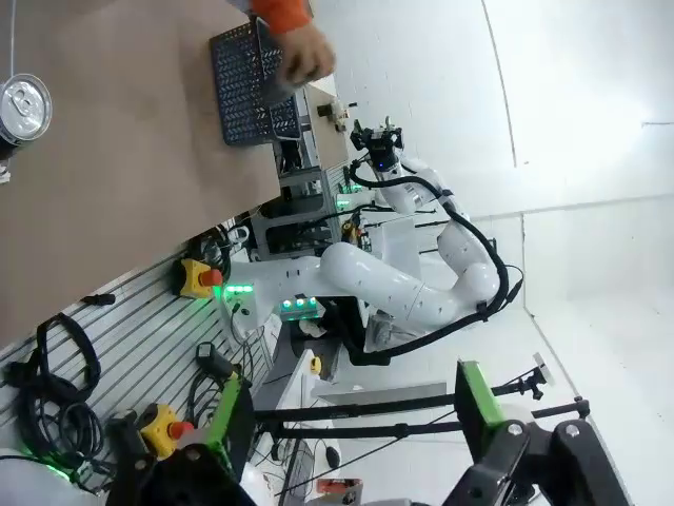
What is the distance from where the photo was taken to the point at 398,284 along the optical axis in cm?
92.6

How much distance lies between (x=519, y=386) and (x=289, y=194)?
285.2 cm

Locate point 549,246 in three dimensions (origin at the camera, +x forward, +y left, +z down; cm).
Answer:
(463.7, -276.2, -35.8)

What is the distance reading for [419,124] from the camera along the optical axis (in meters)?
4.57

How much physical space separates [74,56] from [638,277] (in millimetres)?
6160

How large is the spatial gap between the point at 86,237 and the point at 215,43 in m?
0.60

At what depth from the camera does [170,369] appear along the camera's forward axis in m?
0.74

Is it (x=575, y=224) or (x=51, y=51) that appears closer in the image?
(x=51, y=51)

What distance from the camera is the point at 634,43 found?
334.8cm

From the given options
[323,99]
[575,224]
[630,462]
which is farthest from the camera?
[575,224]

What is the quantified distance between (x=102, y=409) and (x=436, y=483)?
2.03m

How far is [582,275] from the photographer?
4619 millimetres

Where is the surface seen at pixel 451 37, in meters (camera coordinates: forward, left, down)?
(4.108, -1.363, -3.008)

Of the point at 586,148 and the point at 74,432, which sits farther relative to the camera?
the point at 586,148

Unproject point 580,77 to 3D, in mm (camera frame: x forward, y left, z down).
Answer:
(3810, -3056, -2525)

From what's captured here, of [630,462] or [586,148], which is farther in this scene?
[586,148]

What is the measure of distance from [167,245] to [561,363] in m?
3.73

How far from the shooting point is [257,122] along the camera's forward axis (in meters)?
0.81

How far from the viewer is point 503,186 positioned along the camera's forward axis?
4.60 m

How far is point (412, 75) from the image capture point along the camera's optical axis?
4.37m

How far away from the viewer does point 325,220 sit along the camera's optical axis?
9.517 feet

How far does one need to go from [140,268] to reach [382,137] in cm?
73.9

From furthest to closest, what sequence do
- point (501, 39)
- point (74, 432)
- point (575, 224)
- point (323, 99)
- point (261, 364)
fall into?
point (575, 224) > point (501, 39) > point (323, 99) > point (261, 364) > point (74, 432)
